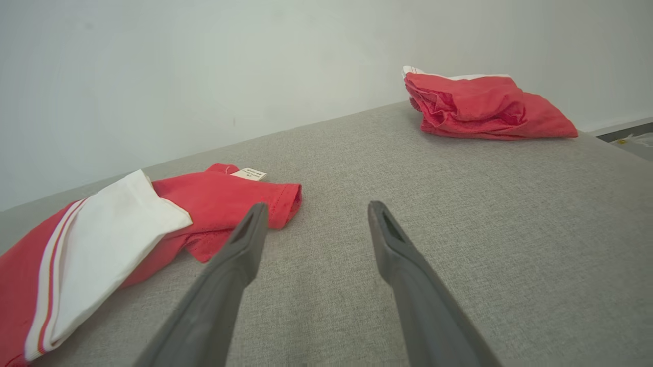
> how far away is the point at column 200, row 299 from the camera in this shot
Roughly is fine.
0.06 m
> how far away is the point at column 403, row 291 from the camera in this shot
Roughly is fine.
0.07 m
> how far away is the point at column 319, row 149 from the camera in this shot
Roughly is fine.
0.33 m
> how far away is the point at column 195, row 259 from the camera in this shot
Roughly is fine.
0.21 m
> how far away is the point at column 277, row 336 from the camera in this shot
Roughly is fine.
0.15 m
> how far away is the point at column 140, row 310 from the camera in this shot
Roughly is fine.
0.18 m
